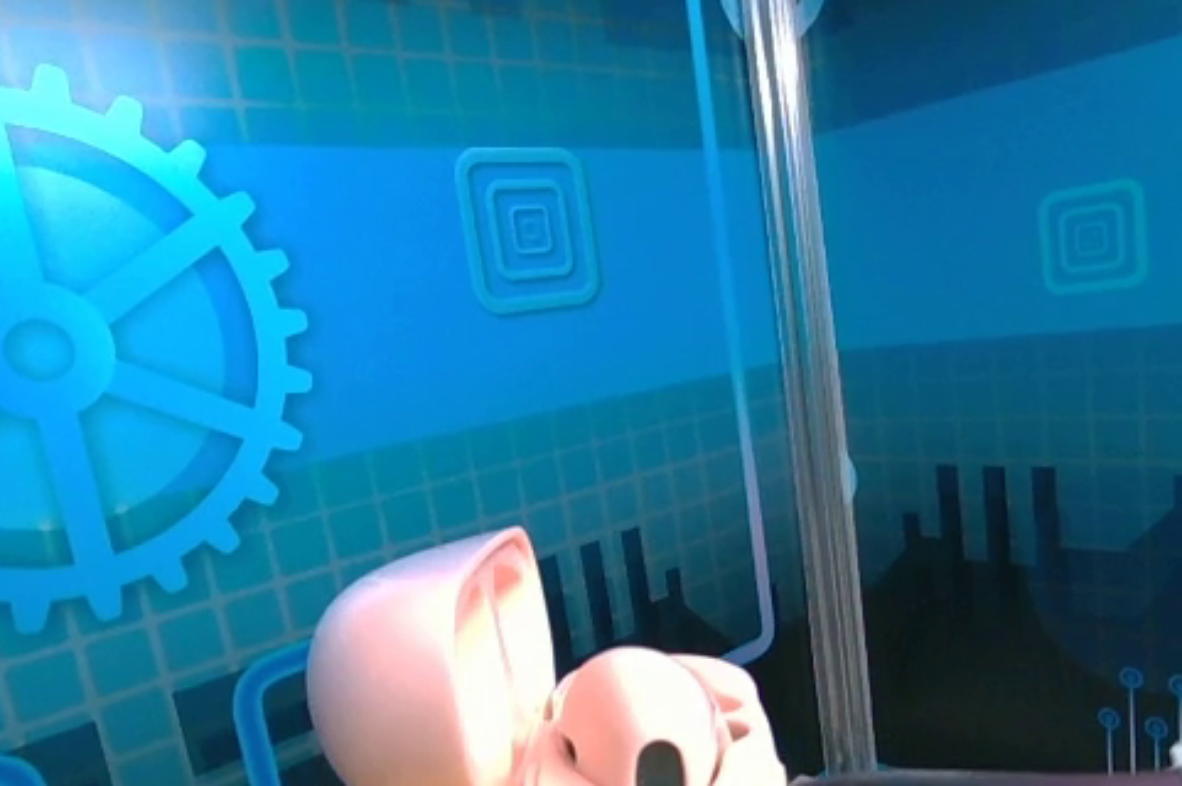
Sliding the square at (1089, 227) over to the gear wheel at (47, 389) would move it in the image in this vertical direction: down.
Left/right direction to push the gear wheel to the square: right.
